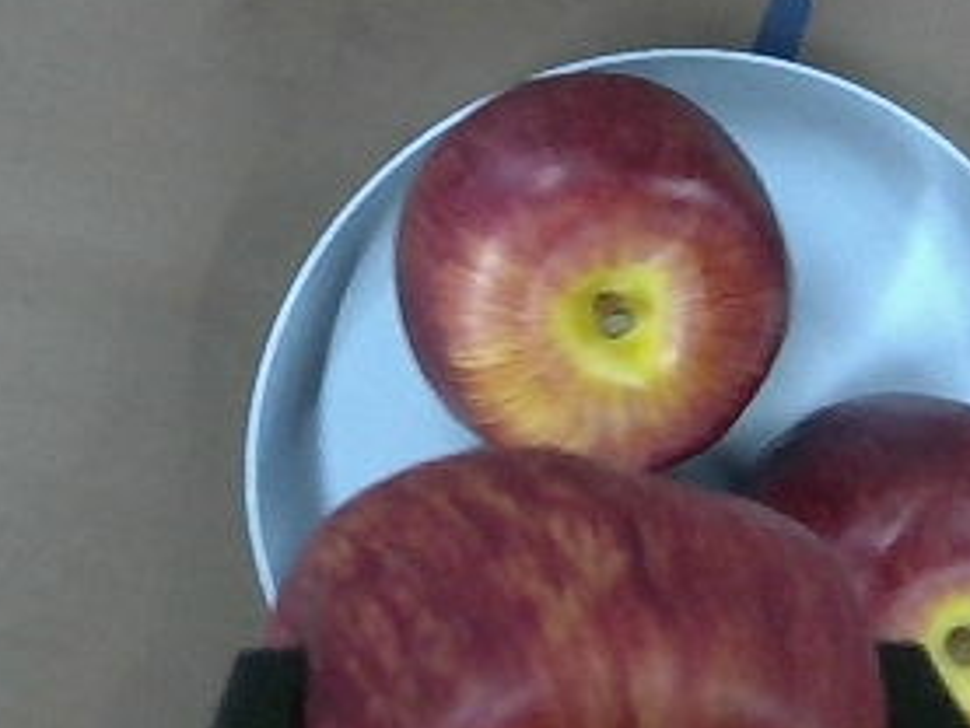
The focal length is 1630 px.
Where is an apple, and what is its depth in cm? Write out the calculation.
Position in the image: (593, 267)
Edges: (397, 231), (787, 298)
Size in pixels = √((787 − 397)² + (298 − 231)²) = 396 px
Actual size ≈ 7.3 cm
Depth = focal length × actual size ÷ size in pixels = 1630 × 7.3 ÷ 396 = 30.0 cm
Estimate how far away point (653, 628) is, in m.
0.139
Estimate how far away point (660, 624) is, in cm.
14.0
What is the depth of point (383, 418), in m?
0.362
